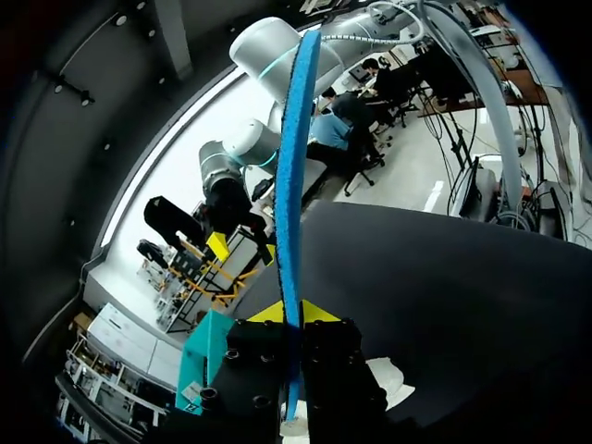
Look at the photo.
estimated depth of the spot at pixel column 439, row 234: 34.7 centimetres.
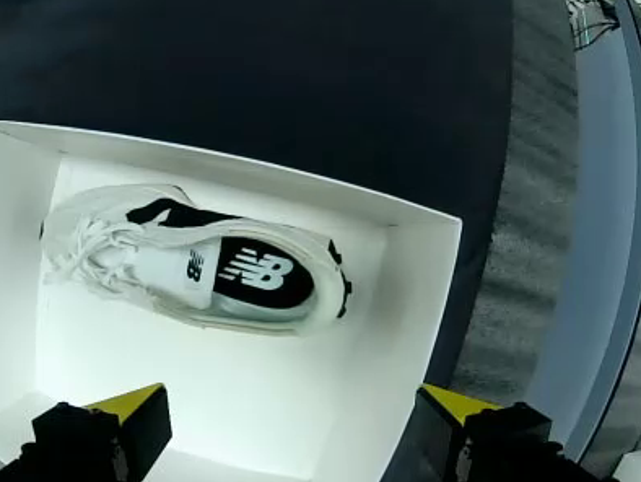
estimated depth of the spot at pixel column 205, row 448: 31.3 centimetres.
